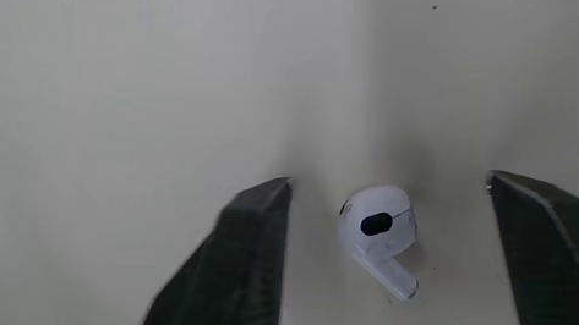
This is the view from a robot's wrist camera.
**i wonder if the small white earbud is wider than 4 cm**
Nope.

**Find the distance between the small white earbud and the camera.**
That's 10.1 cm.

